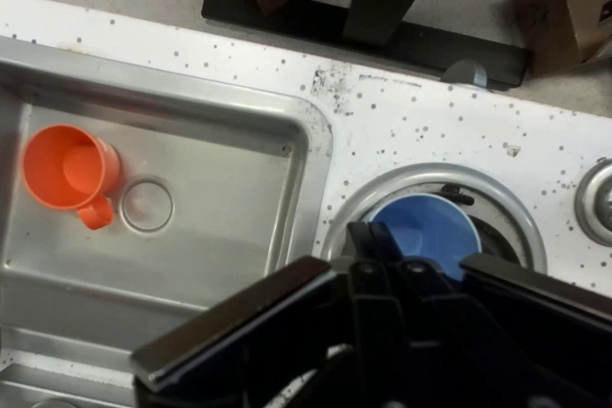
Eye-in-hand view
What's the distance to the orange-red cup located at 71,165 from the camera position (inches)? I'd estimate 12.6 inches.
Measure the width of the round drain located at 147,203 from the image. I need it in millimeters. I'd say 41 millimeters.
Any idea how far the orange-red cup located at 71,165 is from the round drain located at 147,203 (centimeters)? Roughly 6.3 centimeters.
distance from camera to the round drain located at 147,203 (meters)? It's roughly 0.328 meters from the lens.
